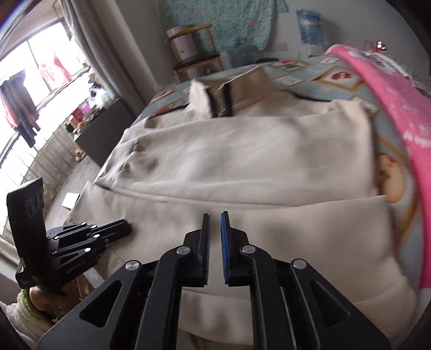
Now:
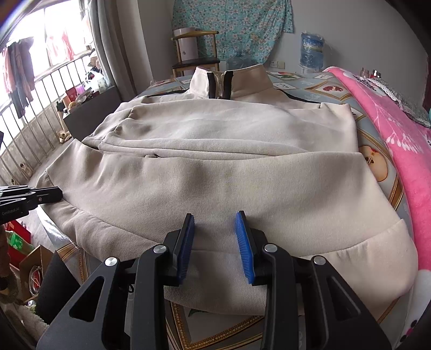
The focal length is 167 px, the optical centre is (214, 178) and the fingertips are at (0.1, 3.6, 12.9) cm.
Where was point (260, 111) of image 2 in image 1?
[265, 130]
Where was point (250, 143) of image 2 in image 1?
[255, 187]
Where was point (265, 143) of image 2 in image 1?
[272, 184]
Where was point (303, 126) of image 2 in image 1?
[313, 146]
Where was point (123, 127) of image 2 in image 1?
[131, 165]
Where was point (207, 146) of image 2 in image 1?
[212, 195]
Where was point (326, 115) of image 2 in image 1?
[338, 120]
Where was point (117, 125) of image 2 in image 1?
[124, 163]
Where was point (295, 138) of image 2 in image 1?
[305, 166]
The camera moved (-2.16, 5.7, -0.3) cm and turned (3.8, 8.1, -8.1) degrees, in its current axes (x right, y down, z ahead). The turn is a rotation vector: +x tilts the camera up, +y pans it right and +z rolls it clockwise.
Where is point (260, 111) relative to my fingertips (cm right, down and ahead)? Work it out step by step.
Match in image 1: (265, 130)
Lens distortion: too large to triangulate
Depth: about 23.3 cm
Right of the camera: about 7.0 cm
Down from the camera: about -10.1 cm
Offset = (right, down, depth) - fingertips = (7.0, -10.1, 23.3) - (0.1, 3.6, 12.9) = (6.9, -13.7, 10.4) cm
If I closed now, would that point be between the fingertips? no
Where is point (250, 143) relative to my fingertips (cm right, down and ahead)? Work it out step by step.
Match in image 1: (255, 187)
Lens distortion: small
Corrected for the turn = (255, 187) rotated by (-3.8, -8.1, 8.1) degrees = (229, 202)
Disparity in y = 202 - 143 = 59 px
Pixels from centre = 202 - 178 = 24 px
Depth = (focal length * move down - pixels from centre * move ahead) / disparity = (167 * 5.7 - 24 * (-0.3)) / 59 = (951.9 - (-7.2)) / 59 = 959.1 / 59 = 16.3 cm
Right of the camera = (x - centre x) * depth / focal length = (250 - 214) * 16.3 / 167 = 3.5 cm
Down from the camera = (y - centre y) * depth / focal length = (143 - 178) * 16.3 / 167 = -3.4 cm
Offset = (right, down, depth) - fingertips = (3.5, -3.4, 16.3) - (0.1, 3.6, 12.9) = (3.4, -7.0, 3.4) cm
If I closed now, would that point be between the fingertips? no
